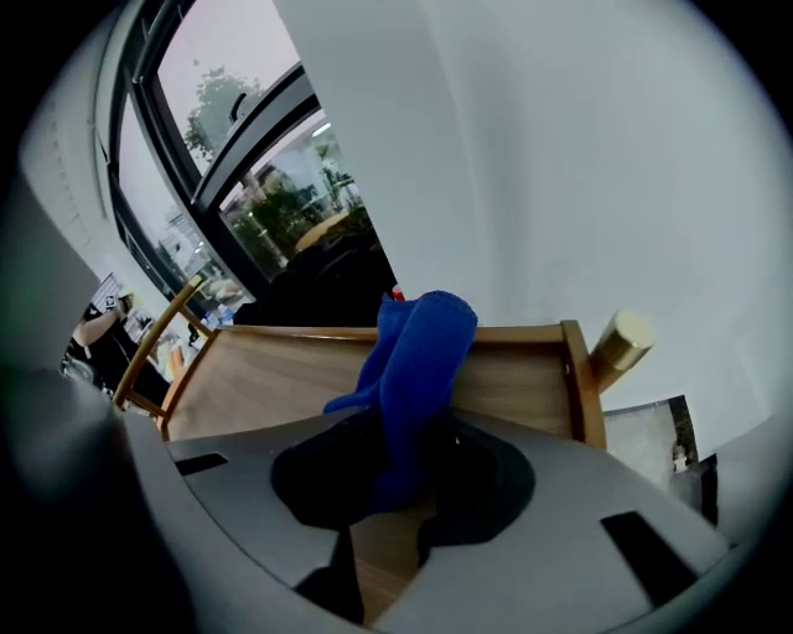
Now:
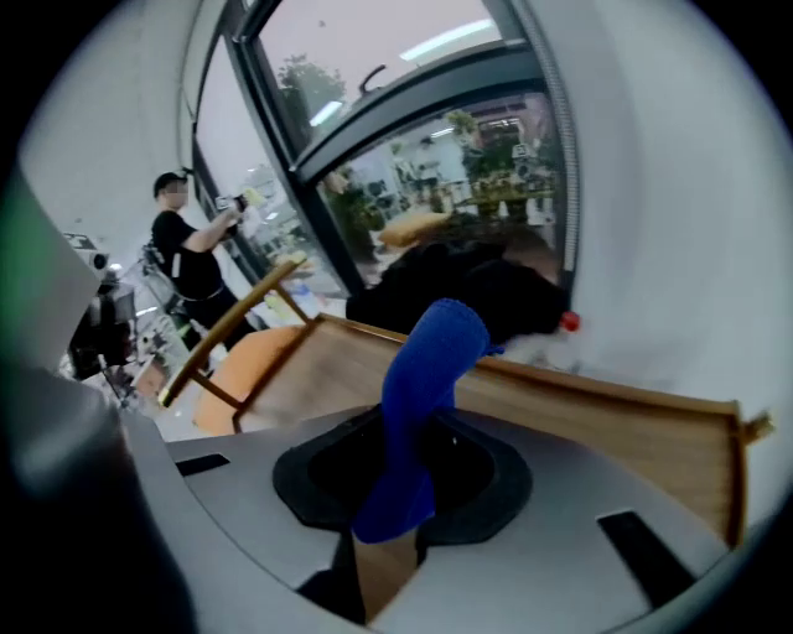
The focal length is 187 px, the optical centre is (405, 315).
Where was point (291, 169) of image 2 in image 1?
[192, 201]
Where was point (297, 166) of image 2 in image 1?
[196, 198]
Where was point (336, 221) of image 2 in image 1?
[241, 241]
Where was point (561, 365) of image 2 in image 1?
hidden
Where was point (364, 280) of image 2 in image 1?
hidden
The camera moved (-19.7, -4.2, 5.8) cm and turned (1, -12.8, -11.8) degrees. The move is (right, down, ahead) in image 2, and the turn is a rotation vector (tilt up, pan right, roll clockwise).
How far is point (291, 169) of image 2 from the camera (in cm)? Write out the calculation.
Same point in image 1: (192, 201)
Lens distortion: too large to triangulate
Depth by eye ≈ 56.8 cm
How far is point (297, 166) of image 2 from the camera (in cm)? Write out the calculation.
Same point in image 1: (196, 198)
Lens distortion: too large to triangulate
Depth by eye ≈ 56.0 cm
